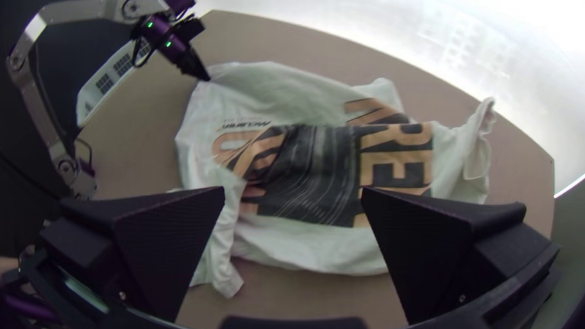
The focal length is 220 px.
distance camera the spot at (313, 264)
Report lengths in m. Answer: ~0.238 m
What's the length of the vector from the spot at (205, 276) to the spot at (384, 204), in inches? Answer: ~11.6 in
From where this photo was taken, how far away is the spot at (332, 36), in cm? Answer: ~47.0 cm
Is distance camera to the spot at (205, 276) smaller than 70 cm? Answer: Yes
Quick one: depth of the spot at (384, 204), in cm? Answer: ~8.6 cm
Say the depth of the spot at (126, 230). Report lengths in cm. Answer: ~4.3 cm
